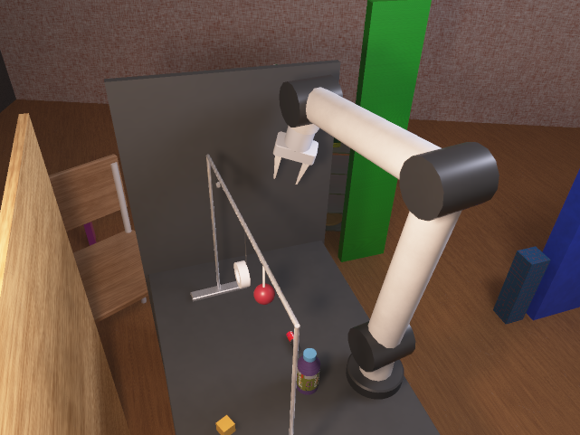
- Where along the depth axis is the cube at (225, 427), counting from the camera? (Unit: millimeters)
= 1066
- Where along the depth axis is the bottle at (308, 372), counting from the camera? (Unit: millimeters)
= 1118
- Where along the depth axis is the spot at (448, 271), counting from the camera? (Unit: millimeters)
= 2811
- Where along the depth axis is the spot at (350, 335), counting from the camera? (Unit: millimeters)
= 1145
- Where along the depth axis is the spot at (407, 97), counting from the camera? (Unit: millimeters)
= 2333
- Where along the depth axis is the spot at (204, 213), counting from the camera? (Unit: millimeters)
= 1428
